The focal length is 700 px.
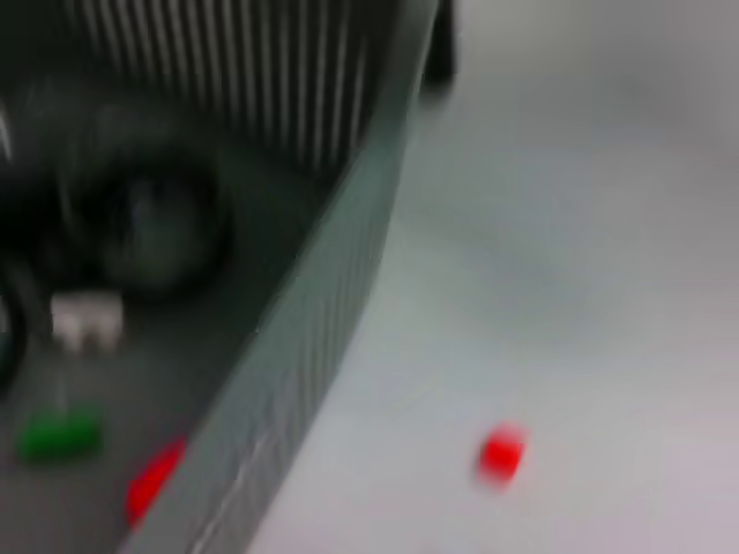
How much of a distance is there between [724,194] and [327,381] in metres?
0.244

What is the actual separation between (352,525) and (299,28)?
22.1 cm

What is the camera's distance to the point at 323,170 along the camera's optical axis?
0.375 metres

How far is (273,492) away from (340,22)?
0.201m

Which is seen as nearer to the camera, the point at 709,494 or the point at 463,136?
the point at 709,494

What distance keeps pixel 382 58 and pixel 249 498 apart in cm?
18.7

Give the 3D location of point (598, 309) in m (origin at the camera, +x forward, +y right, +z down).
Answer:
(0.356, 0.119, 0.014)

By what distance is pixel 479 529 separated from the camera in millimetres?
309

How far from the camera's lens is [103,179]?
340 millimetres

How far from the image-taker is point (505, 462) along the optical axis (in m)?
0.314

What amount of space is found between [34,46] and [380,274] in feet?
0.724

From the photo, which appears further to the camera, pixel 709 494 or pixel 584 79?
pixel 584 79

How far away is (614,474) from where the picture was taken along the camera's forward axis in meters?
0.323

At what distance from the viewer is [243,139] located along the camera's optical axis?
0.384m

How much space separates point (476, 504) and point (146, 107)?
10.53 inches

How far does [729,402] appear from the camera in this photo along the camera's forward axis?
1.117 ft

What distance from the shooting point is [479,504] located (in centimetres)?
31.3

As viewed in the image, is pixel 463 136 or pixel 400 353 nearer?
pixel 400 353

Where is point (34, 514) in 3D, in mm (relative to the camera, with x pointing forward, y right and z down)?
(296, -137, 97)

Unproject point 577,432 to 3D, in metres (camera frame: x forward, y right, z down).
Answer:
(0.330, 0.101, 0.070)

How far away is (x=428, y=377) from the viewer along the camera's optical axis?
0.336 m
